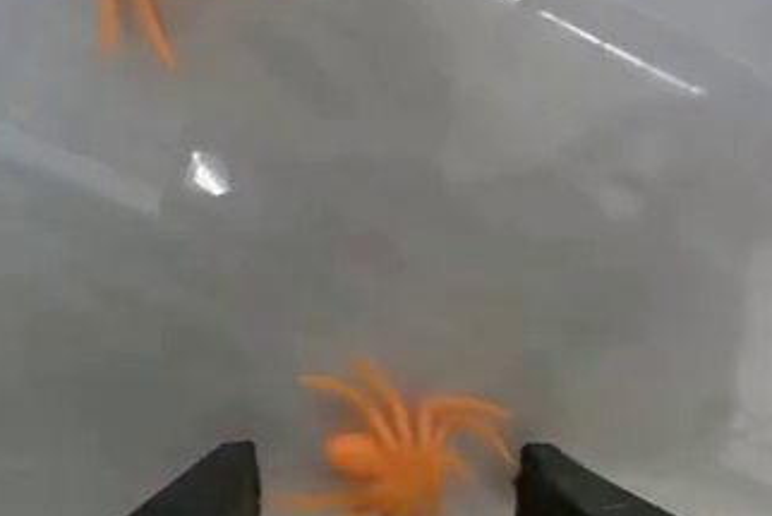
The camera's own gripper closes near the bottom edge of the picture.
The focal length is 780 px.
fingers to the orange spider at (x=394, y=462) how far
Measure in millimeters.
4 mm.
